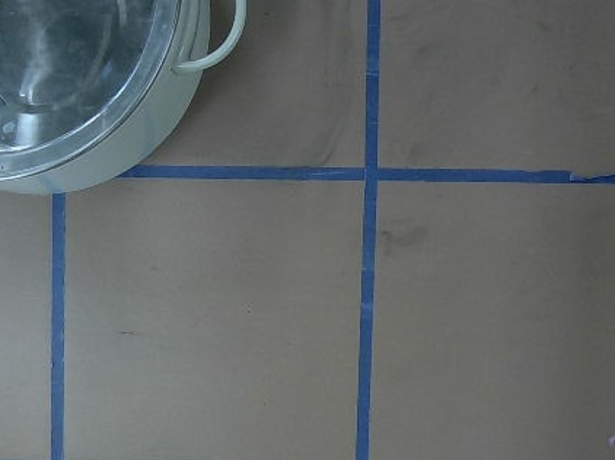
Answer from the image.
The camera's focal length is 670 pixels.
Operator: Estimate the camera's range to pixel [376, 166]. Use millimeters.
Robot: About 527 millimeters
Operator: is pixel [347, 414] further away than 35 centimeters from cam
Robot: Yes
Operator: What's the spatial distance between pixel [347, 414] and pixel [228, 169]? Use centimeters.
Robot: About 21.5 centimeters
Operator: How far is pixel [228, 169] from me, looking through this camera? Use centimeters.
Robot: About 52.3 centimeters
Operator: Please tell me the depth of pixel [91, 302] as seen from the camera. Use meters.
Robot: About 0.525 meters
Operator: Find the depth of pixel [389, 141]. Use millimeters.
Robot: About 526 millimeters
